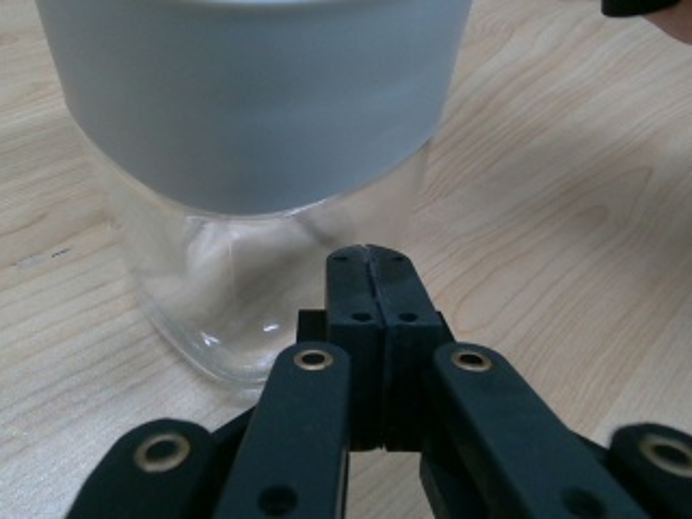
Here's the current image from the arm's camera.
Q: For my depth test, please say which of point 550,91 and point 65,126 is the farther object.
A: point 550,91
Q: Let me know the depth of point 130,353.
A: 13.3 cm
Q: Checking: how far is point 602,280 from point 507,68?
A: 17.0 cm
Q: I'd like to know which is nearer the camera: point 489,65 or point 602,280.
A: point 602,280
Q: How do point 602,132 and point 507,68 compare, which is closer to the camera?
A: point 602,132
